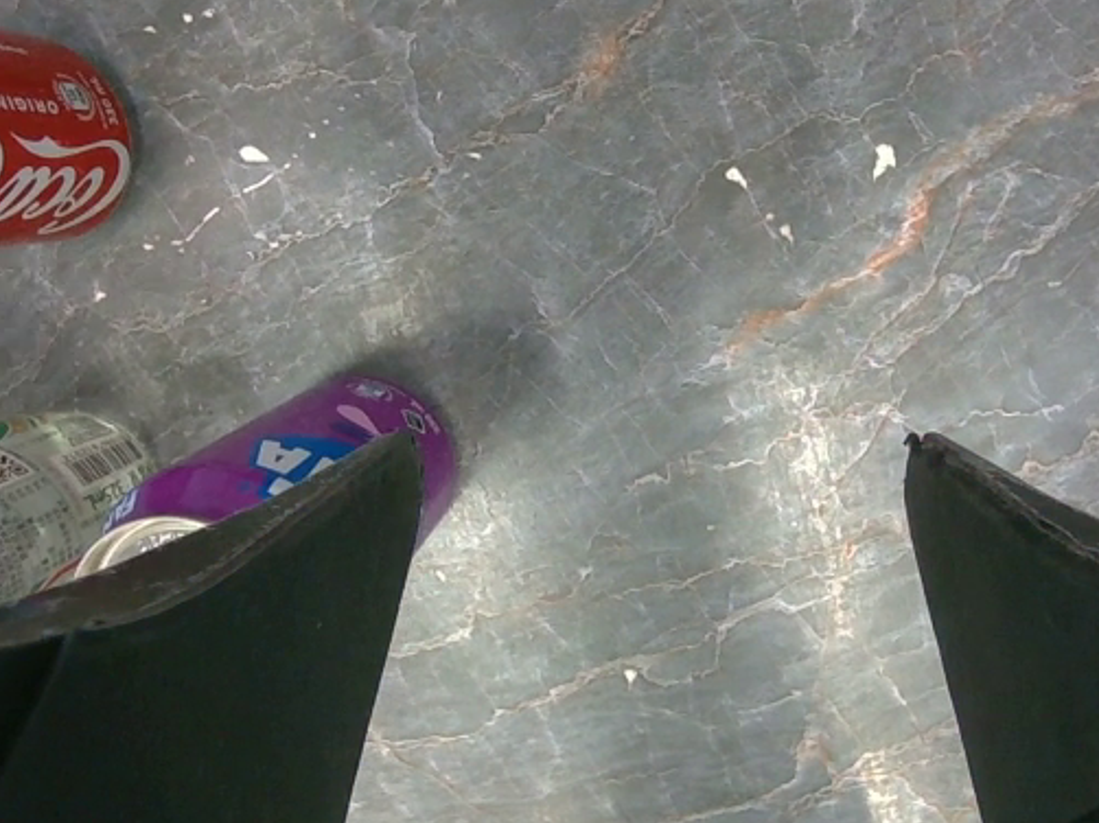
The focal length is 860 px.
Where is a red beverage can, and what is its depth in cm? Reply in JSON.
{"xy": [49, 132], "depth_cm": 24.2}
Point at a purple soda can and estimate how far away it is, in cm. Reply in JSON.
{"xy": [331, 419], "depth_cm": 24.6}
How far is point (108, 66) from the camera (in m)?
0.280
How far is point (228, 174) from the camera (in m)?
0.286
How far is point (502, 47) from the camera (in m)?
0.272
